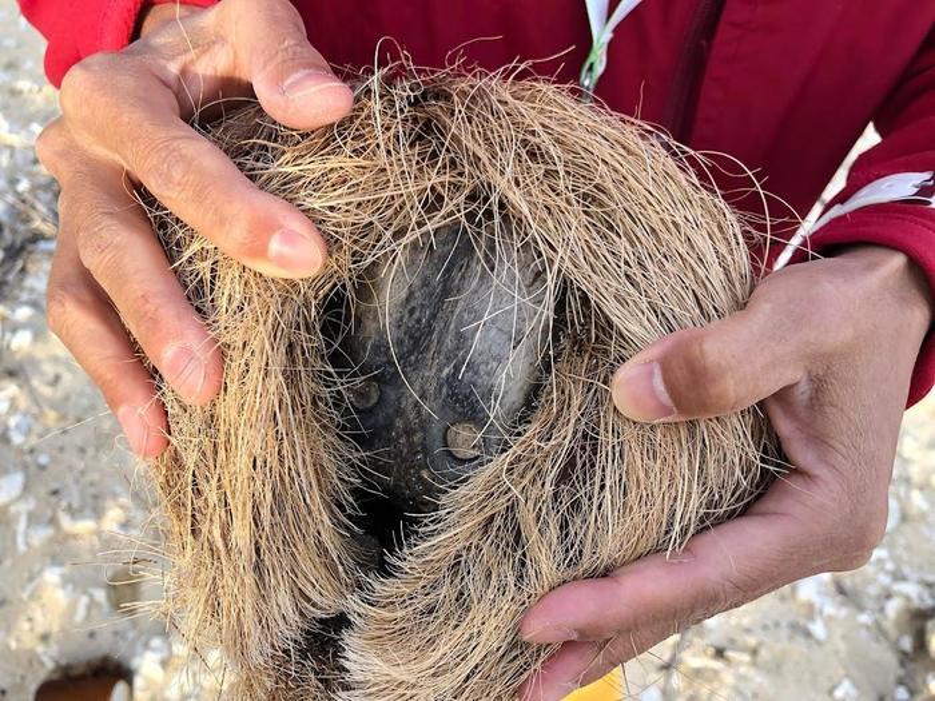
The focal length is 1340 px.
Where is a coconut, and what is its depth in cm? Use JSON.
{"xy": [542, 461], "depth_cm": 39.3}
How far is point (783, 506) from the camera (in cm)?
41.6
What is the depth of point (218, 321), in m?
0.402
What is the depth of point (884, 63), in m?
0.498
